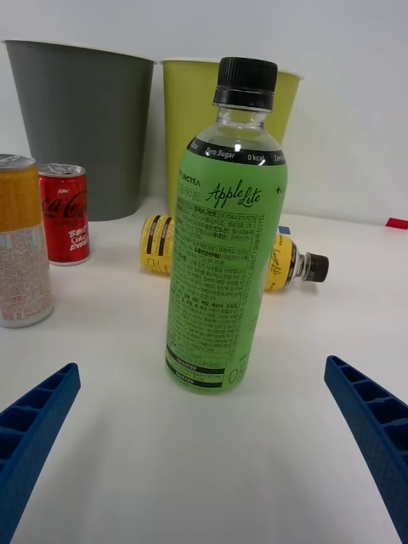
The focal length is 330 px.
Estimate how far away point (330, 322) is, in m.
0.340
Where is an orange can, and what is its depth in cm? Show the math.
Pixel: (21, 242)
Opposite edges: (26, 157), (26, 325)
Size in pixels = 325 - 157 = 168 px
Real size ≈ 13.5 cm
Distance = focal length * real size / size in pixels = 330 * 13.5 / 168 = 26.5 cm
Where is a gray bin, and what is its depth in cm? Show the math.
Pixel: (85, 127)
Opposite edges: (25, 127), (146, 139)
Size in pixels = sqrt((146 - 25)^2 + (139 - 127)^2) = 122 px
Real size ≈ 17.1 cm
Distance = focal length * real size / size in pixels = 330 * 17.1 / 122 = 46.3 cm
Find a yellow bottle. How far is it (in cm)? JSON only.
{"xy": [289, 259], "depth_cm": 35.0}
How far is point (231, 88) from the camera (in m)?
0.163
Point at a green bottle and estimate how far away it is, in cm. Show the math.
Pixel: (228, 255)
Opposite edges: (197, 391), (252, 60)
Size in pixels = sqrt((252 - 197)^2 + (391 - 60)^2) = 336 px
Real size ≈ 20.2 cm
Distance = focal length * real size / size in pixels = 330 * 20.2 / 336 = 19.8 cm
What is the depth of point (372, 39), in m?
0.519
